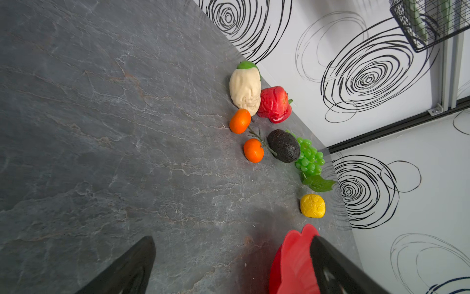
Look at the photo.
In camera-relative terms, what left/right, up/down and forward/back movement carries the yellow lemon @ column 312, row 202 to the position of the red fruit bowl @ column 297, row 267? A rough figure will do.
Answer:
0.07 m to the left / 0.08 m down / 0.09 m back.
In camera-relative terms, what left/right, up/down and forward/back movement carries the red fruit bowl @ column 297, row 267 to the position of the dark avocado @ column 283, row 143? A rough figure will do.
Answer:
0.00 m to the left / 0.21 m up / 0.08 m forward.
